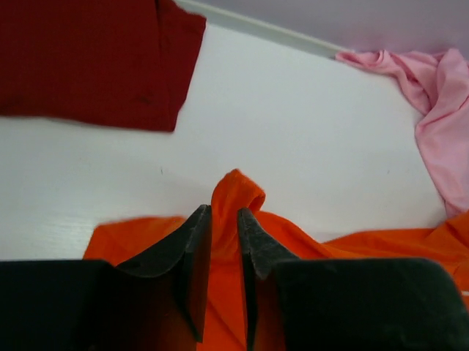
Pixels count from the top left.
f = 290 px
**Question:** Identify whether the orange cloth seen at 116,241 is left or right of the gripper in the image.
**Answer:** left

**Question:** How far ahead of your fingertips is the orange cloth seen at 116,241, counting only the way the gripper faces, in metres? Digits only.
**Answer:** 0.065

